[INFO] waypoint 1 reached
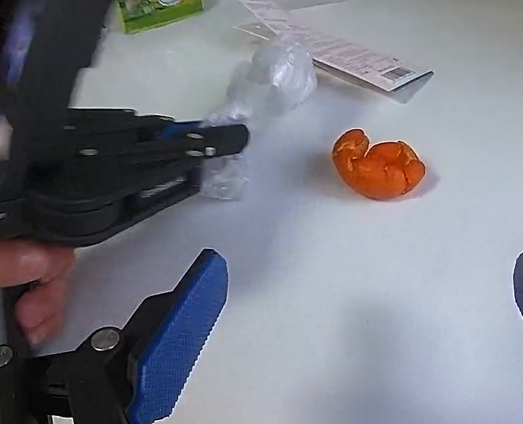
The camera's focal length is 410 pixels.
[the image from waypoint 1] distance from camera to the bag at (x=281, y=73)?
Roughly 221 millimetres.
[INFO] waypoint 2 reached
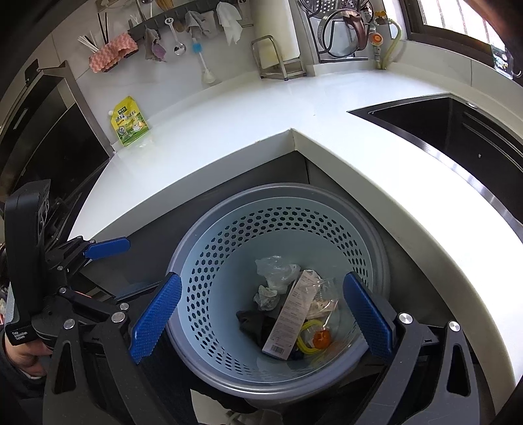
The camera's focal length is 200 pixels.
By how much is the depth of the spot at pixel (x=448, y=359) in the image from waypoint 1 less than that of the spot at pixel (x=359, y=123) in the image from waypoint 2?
64 millimetres.
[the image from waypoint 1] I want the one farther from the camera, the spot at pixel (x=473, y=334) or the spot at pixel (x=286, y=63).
The spot at pixel (x=286, y=63).
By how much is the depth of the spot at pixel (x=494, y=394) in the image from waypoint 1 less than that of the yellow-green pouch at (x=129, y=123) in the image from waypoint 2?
430 millimetres.
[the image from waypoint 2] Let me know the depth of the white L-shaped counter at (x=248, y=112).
Roughly 351 millimetres.
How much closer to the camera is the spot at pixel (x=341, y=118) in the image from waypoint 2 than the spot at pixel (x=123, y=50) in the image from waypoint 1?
236 millimetres.
